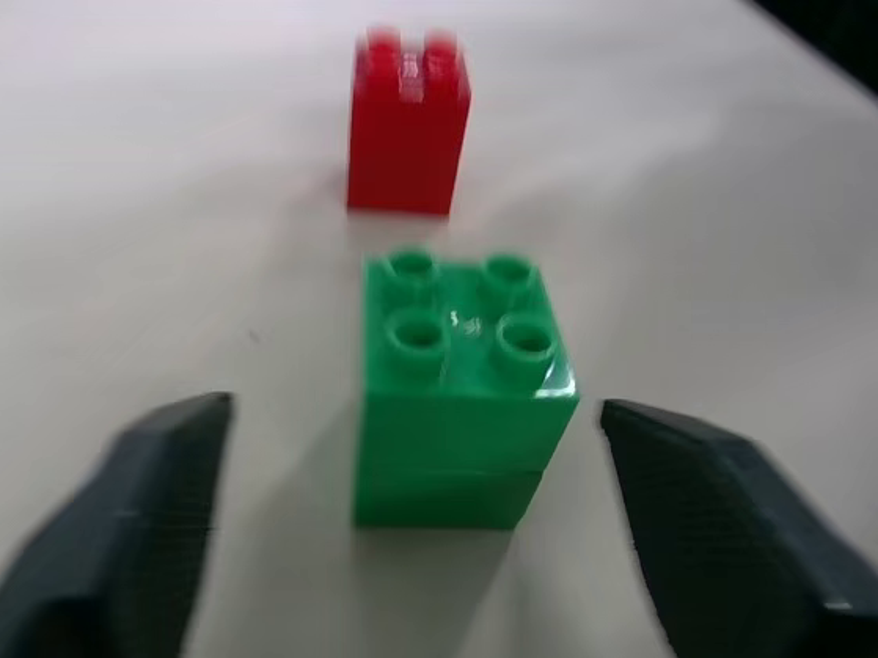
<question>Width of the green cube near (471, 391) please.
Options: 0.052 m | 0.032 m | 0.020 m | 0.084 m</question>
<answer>0.032 m</answer>
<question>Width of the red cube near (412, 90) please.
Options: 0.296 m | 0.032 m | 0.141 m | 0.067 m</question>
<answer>0.032 m</answer>
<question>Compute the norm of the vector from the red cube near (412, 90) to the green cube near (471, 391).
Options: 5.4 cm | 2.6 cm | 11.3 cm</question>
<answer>11.3 cm</answer>
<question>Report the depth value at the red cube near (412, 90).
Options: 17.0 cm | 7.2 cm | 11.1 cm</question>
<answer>17.0 cm</answer>
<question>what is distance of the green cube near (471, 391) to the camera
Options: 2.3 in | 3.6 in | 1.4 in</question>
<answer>3.6 in</answer>
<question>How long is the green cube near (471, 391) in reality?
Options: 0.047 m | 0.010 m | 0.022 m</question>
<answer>0.047 m</answer>
